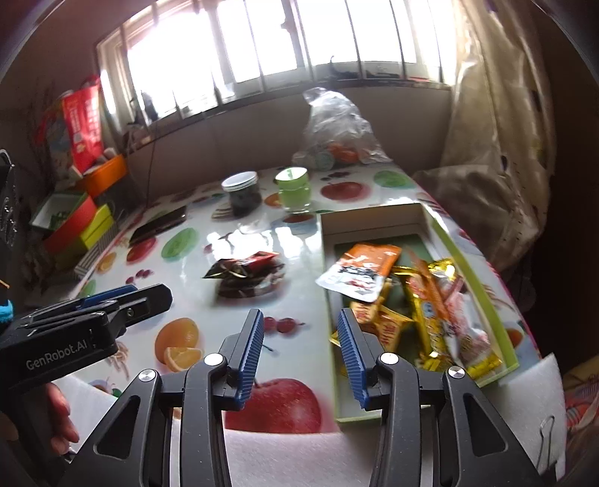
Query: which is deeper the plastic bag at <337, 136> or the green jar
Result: the plastic bag
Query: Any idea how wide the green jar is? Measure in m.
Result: 0.05 meters
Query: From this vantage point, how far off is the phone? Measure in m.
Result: 0.47 meters
